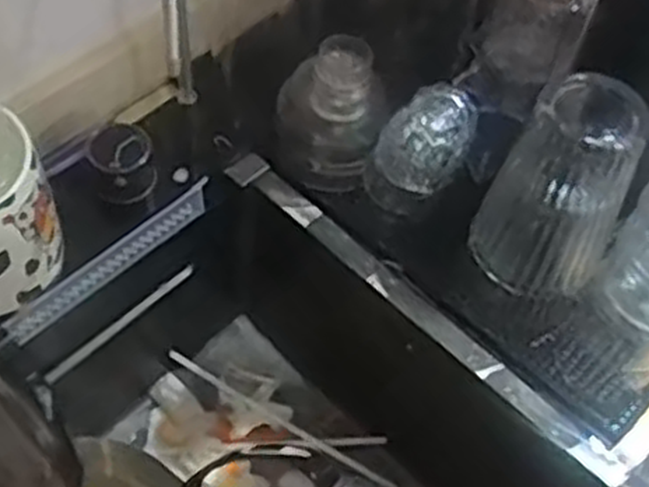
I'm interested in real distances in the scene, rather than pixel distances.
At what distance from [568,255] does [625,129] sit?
8.8cm

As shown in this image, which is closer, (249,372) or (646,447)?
(646,447)

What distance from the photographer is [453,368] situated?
62.4cm

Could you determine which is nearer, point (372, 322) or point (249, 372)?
point (372, 322)

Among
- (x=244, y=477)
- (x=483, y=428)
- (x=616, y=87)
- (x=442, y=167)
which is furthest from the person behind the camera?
(x=244, y=477)

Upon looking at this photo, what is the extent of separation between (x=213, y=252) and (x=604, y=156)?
0.34 m

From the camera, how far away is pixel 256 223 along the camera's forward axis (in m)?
0.69

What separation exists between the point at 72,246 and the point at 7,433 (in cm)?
33.8

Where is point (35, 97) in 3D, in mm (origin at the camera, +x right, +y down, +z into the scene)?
(-203, -103, 620)

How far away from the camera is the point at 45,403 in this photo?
308mm

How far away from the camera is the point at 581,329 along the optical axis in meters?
0.57

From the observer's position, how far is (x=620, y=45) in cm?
51.9

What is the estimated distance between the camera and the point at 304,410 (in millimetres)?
778

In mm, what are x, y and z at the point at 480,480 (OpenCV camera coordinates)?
(119, 180, 681)

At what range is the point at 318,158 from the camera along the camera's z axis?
0.65 meters

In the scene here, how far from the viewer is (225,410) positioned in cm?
73.5

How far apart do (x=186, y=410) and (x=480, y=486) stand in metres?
0.25

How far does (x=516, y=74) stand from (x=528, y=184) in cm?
10.7

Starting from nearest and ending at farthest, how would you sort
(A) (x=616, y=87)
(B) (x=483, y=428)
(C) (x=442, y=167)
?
(A) (x=616, y=87)
(C) (x=442, y=167)
(B) (x=483, y=428)

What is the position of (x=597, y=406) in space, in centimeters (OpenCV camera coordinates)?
(18.1, 10.8, 59.6)

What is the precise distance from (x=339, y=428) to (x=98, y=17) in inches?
15.24

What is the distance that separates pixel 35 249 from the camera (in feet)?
1.75

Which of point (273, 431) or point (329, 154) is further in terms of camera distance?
point (273, 431)
